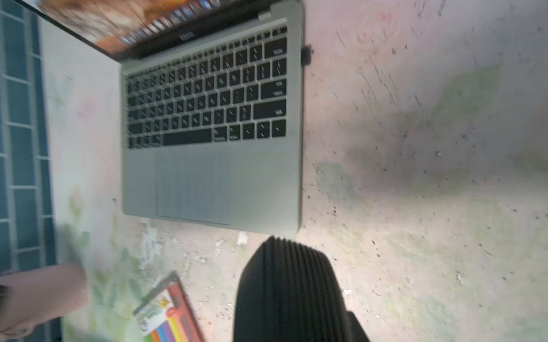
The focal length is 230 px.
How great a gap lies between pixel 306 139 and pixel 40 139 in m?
0.624

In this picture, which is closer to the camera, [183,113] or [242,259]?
[242,259]

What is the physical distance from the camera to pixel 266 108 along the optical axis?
0.250 metres

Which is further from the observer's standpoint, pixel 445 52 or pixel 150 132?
pixel 150 132

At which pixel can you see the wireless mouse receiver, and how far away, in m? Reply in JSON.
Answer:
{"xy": [307, 56], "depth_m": 0.233}

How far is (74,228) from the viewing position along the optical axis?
50.5 centimetres

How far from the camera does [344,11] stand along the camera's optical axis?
0.710 ft

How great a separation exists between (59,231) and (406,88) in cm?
69.4

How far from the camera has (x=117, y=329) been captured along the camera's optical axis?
1.347ft

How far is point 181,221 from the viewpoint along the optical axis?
1.051ft

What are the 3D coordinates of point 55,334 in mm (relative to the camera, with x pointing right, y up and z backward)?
(-479, -338, -539)

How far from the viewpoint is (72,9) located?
0.951ft

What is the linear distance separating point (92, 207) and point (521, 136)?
0.604m

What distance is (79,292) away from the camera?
46.2cm

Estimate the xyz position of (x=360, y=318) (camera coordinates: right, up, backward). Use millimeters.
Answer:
(79, -127, -196)

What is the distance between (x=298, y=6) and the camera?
0.235m

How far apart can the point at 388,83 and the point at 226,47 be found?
0.605 ft

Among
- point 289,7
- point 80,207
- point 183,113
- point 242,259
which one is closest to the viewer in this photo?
point 289,7
